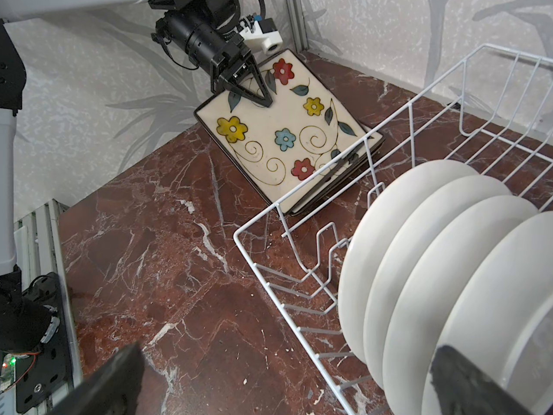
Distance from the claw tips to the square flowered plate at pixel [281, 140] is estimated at 43.2 cm.
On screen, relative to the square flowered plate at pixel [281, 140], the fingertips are lower.
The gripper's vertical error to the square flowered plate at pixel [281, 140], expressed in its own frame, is 6.8 cm down.
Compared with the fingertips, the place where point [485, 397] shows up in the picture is lower.
